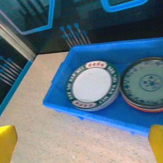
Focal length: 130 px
Width-wise, the round top plate at x=91, y=84 comes in at 18 cm.
From the lens, the round top plate at x=91, y=84 is about 45 cm away.
The scene depth at the orange plate at x=147, y=109 is 32 cm.
